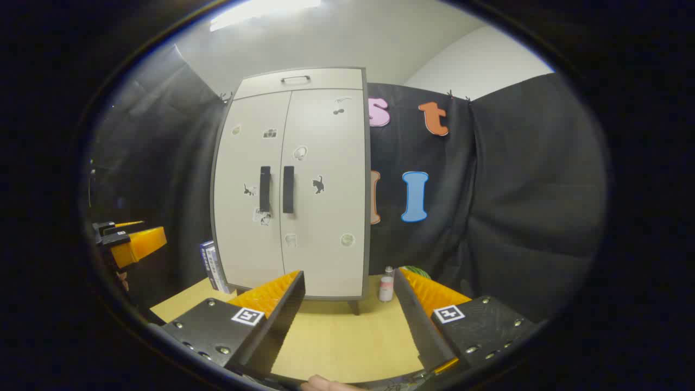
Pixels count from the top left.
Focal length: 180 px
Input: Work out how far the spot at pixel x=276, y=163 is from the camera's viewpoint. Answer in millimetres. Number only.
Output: 510
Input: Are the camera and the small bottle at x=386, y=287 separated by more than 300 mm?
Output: Yes.
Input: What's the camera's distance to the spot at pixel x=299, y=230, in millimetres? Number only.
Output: 520
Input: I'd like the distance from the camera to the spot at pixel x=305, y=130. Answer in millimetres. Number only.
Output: 507
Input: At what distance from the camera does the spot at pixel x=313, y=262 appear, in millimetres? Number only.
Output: 528
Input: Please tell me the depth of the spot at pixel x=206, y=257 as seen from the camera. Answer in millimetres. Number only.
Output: 549
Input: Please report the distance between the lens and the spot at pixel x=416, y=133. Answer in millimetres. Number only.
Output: 901
